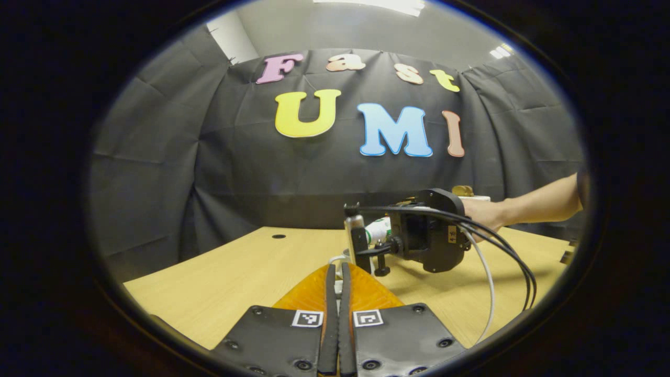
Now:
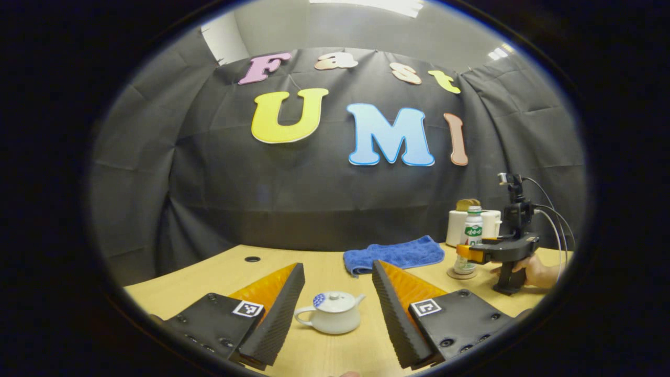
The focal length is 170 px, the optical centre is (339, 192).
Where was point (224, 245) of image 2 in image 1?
[249, 228]
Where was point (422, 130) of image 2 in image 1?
[422, 126]
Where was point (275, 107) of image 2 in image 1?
[294, 105]
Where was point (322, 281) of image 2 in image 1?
[340, 248]
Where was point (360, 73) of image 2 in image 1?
[368, 74]
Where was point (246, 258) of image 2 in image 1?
[272, 236]
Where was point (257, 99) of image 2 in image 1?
[278, 98]
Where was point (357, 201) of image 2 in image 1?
[367, 186]
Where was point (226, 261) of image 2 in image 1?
[251, 241]
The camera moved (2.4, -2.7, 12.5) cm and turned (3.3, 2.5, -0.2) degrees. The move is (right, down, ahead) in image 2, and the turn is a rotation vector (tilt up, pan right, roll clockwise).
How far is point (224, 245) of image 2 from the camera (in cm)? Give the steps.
Same point in image 1: (249, 228)
Lens distortion: too large to triangulate
Estimated depth ≈ 60.7 cm
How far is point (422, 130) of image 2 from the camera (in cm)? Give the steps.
Same point in image 1: (422, 126)
Lens distortion: too large to triangulate
Estimated depth ≈ 63.5 cm
